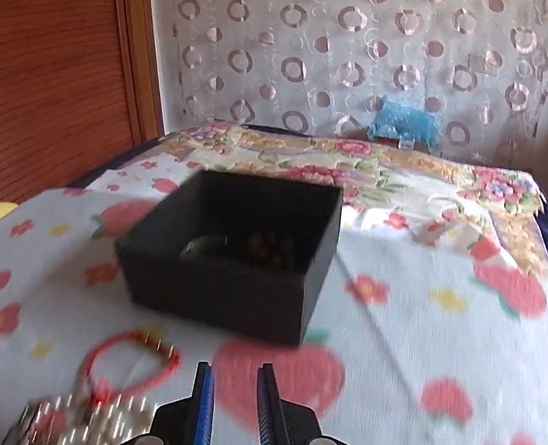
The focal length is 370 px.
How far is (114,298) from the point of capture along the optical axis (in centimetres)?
25.7

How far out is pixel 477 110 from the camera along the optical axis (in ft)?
5.638

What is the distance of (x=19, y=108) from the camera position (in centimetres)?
82.1

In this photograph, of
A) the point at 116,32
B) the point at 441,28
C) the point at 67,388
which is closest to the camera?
the point at 67,388

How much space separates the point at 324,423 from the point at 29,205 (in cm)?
45.0

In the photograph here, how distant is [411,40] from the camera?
1.712 m

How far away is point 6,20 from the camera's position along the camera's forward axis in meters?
0.690

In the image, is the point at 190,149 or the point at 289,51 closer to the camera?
the point at 190,149

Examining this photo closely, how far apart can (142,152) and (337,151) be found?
27.77 inches

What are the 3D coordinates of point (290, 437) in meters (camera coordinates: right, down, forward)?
(0.005, 0.053, 0.080)

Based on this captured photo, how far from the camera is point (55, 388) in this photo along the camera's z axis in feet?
0.596

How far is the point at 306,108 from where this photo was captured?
207.5 centimetres

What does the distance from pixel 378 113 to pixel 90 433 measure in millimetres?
2077

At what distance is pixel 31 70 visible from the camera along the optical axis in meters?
0.826

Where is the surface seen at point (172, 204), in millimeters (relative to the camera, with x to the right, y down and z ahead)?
(-79, -16, 281)

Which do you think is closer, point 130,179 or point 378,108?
point 130,179

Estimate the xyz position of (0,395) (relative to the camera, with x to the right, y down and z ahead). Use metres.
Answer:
(-0.179, 0.107, 0.171)

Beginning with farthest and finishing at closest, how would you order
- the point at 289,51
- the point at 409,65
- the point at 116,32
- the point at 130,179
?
the point at 289,51 → the point at 409,65 → the point at 116,32 → the point at 130,179

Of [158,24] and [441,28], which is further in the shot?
[158,24]

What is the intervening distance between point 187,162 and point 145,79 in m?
1.288

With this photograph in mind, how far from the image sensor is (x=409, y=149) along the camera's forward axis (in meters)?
1.742

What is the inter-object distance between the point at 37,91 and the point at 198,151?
1.942 ft

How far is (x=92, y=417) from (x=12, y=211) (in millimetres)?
374
